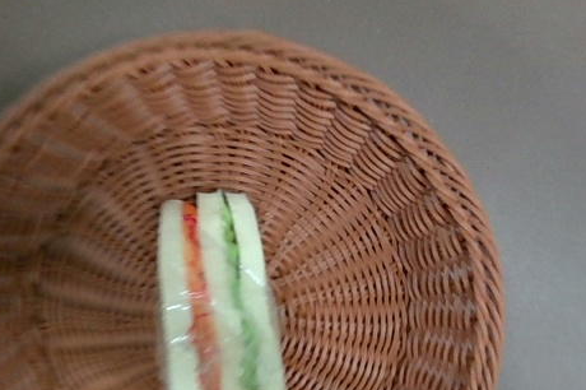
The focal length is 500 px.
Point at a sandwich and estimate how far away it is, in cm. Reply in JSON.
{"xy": [224, 352], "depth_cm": 22.4}
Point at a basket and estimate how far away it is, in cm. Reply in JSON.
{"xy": [387, 249], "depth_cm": 27.8}
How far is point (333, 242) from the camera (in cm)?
28.3
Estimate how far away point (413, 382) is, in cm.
28.7
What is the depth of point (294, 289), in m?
0.289
